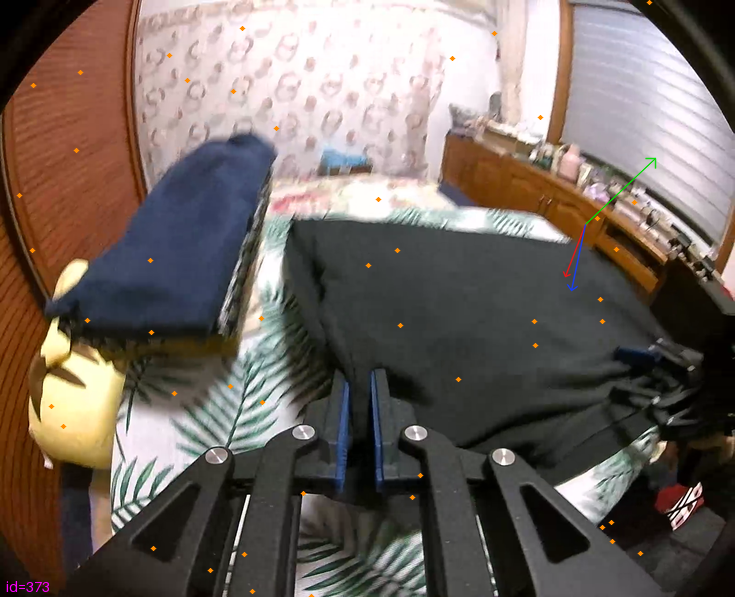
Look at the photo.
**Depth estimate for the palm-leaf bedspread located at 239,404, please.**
About 17.4 cm

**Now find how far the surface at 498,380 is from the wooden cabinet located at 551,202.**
About 157.3 cm

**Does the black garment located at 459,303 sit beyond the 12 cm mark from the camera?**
Yep

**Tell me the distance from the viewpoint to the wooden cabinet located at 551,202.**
About 125.5 cm

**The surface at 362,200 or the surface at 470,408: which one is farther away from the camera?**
The surface at 362,200

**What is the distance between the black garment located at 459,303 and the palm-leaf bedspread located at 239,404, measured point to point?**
About 20.4 cm

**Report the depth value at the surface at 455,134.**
About 187.7 cm

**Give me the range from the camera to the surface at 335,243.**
About 29.7 cm

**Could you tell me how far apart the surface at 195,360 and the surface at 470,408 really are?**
About 20.4 cm

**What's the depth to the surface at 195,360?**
About 19.4 cm

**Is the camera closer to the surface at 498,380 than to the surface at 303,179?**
Yep

